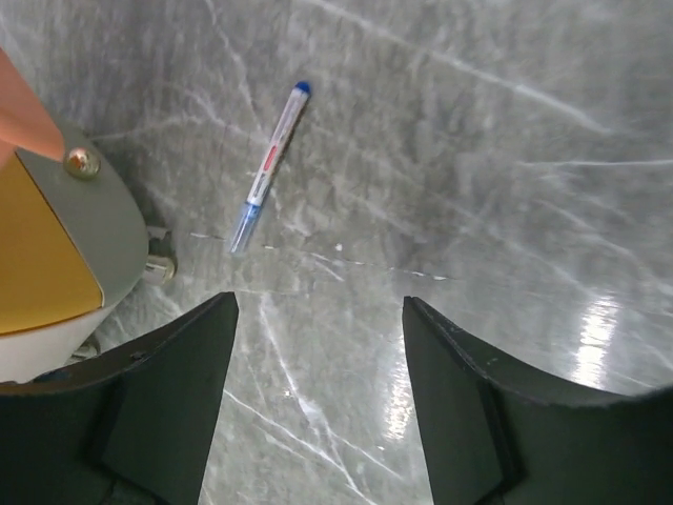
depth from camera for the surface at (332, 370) 296 mm.
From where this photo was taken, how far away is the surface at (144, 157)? 350 mm.
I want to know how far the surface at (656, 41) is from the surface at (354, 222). 195 mm.
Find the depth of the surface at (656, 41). 219 mm.
